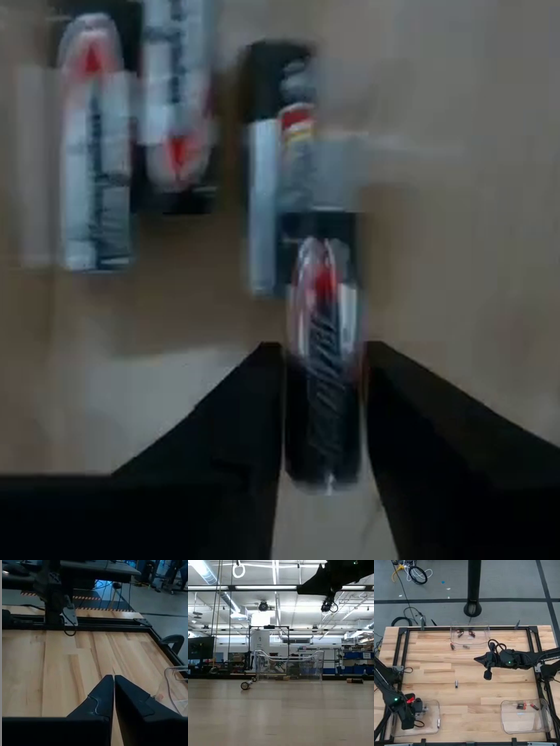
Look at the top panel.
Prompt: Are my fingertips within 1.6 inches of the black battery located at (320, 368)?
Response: yep

